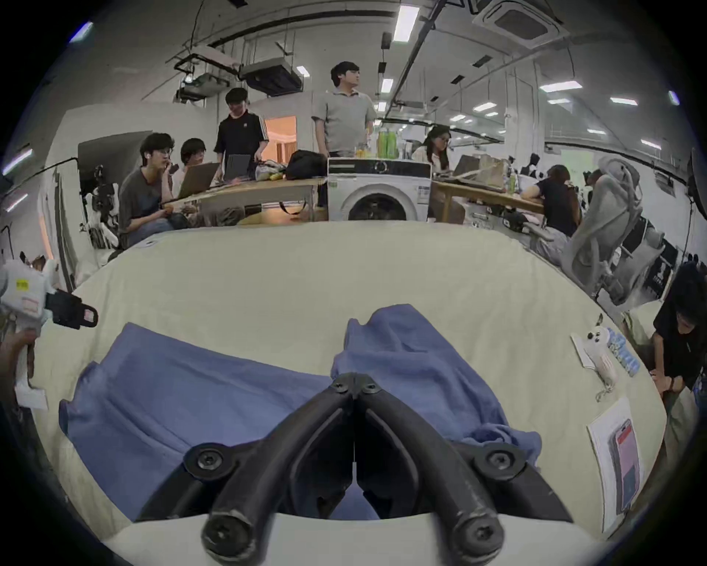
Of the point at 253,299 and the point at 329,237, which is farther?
the point at 329,237

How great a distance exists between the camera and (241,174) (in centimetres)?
125.4

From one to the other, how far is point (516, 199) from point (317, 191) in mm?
1238

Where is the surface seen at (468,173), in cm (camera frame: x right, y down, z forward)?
(67.8, -64.7, 100.9)

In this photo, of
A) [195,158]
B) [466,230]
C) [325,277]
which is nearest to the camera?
[325,277]

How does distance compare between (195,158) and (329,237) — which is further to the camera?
(195,158)

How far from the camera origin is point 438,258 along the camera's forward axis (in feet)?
1.743

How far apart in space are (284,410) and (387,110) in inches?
326.76

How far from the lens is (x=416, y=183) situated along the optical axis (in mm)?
1044

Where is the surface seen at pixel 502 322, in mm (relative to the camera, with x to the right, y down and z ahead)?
(266, 69, 308)

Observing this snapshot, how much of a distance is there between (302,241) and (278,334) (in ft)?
1.314

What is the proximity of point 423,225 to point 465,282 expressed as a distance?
18.56 inches

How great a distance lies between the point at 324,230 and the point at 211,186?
1.056m

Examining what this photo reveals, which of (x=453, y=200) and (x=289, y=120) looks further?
(x=289, y=120)

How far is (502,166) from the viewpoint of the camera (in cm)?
92.7

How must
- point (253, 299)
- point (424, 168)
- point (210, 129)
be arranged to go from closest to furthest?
point (253, 299) → point (424, 168) → point (210, 129)

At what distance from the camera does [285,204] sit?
1519mm

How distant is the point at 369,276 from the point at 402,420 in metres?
0.384

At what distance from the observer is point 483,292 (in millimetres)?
389

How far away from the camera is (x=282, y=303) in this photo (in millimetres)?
359

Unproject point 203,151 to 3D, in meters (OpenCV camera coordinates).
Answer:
(-1.227, -1.080, 1.195)

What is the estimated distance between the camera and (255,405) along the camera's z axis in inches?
7.53

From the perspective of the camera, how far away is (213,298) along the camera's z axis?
363 millimetres
